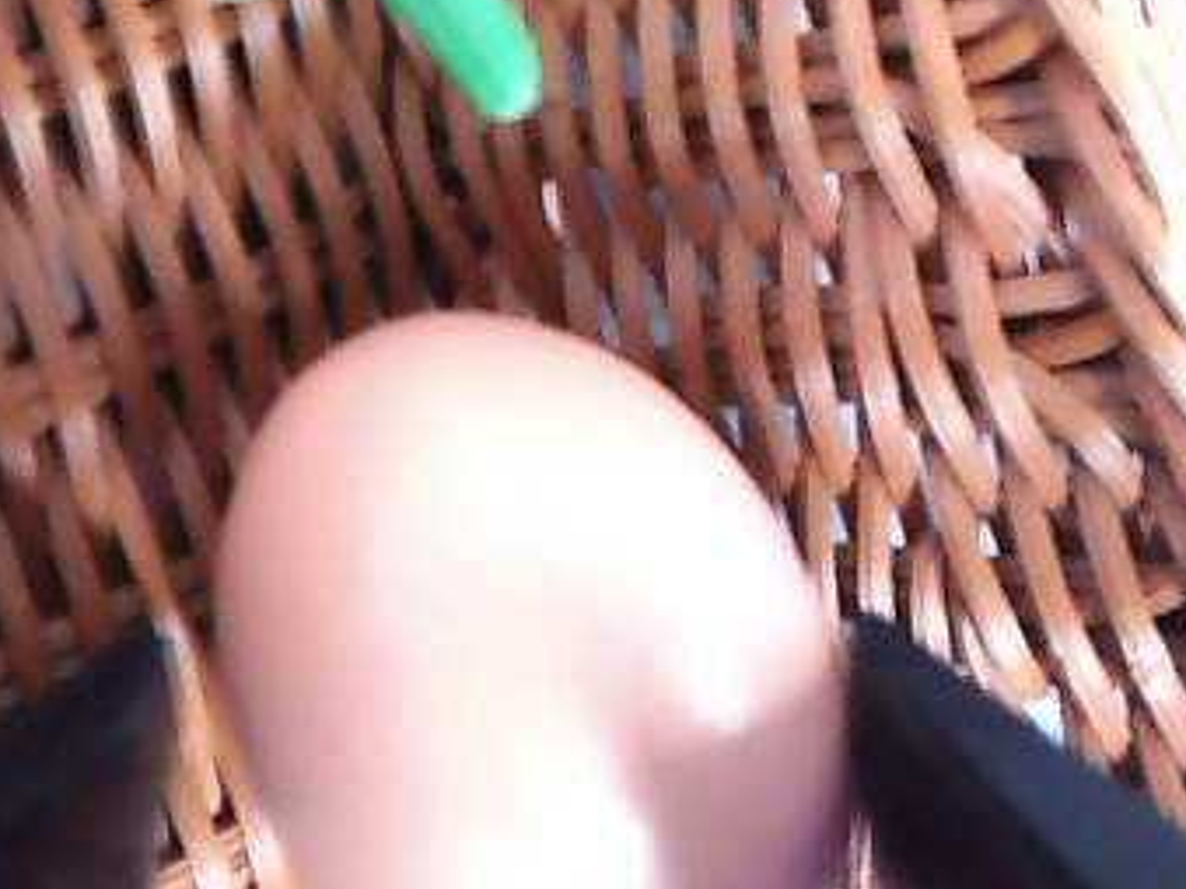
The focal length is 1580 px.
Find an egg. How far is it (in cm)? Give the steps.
Pixel: (530, 645)
Edge pixels: (275, 825), (798, 564)
Apparent size = √((798 - 275)² + (825 - 564)²) = 585 px
Real size ≈ 4.3 cm
Distance = focal length × real size / apparent size = 1580 × 4.3 / 585 = 11.6 cm
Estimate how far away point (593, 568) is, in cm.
11.0
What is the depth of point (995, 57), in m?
0.114
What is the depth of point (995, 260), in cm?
12.0
